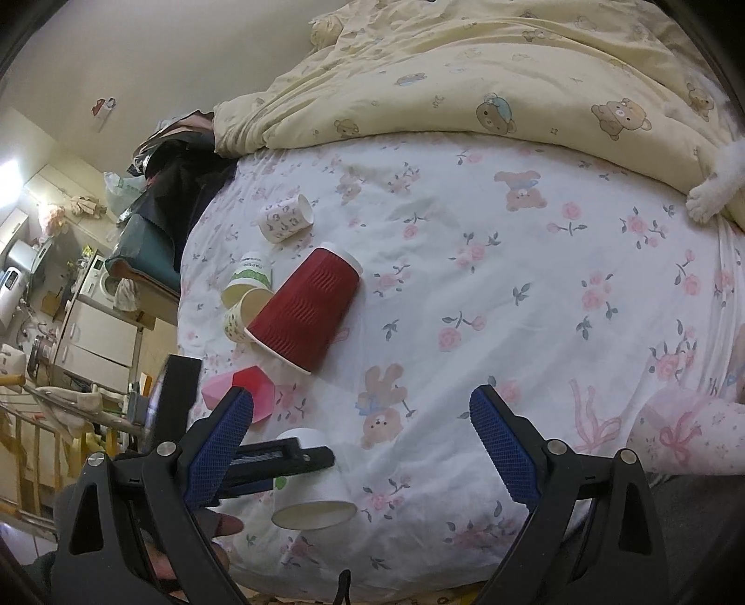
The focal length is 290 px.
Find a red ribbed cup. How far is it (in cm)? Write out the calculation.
Pixel: (305, 310)
Opposite edges: (277, 353), (343, 257)
Size in pixels = √((343 - 277)² + (353 - 257)²) = 116 px
True size ≈ 11.9 cm
Distance = focal length × true size / size in pixels = 290 × 11.9 / 116 = 29.8 cm
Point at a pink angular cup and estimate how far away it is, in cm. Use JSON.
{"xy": [263, 393], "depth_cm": 32.4}
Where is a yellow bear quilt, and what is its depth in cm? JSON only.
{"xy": [489, 79], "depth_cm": 24.7}
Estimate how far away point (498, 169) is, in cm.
27.5
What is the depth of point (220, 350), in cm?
42.8
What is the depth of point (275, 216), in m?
0.412
